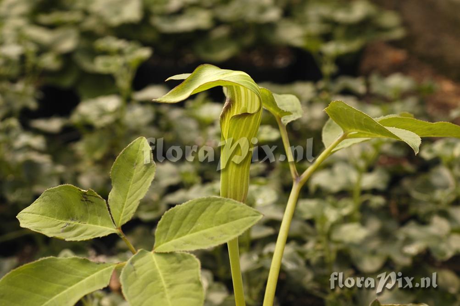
**Depth of point (173, 250) from the viewer (centimetres)?**
About 52.0 cm

**i need the depth for the leaf midrib at (204, 230)
Use centimetres.**
About 52.7 cm

**What's the range from the camera to the thick green stem at (281, 245) (centimetres)?**
About 58.7 cm

